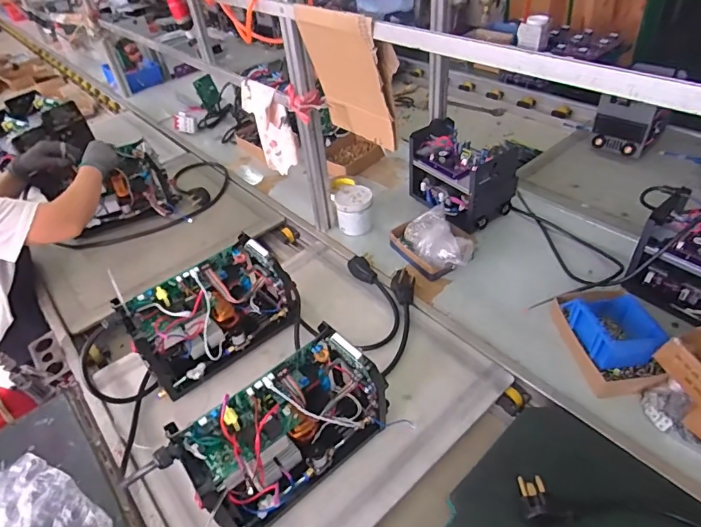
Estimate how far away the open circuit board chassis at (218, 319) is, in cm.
90.0
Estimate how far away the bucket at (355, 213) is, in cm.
117.5
